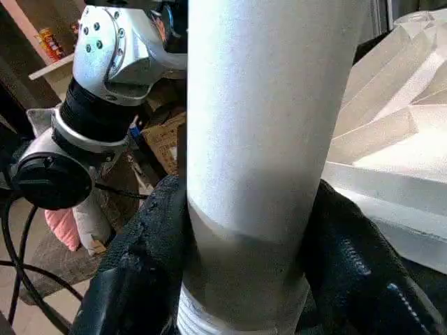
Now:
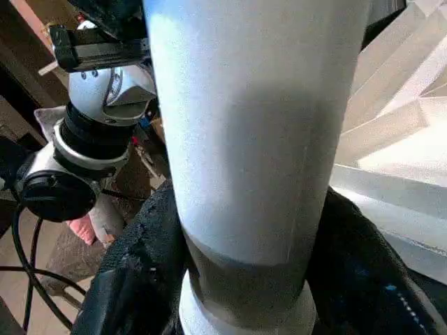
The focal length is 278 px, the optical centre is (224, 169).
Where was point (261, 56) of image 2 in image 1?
out of view
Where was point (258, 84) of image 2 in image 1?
out of view
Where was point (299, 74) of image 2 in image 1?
out of view
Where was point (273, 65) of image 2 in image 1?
out of view
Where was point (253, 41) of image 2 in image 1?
out of view
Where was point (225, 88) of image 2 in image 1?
out of view
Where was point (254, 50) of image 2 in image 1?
out of view
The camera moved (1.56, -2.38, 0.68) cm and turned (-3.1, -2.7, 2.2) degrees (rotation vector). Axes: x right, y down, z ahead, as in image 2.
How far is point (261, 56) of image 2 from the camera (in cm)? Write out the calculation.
In image 1: out of view, so can't triangulate
Depth ≈ 4.7 cm
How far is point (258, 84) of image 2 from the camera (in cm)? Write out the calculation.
In image 1: out of view, so can't triangulate
Depth ≈ 4.9 cm
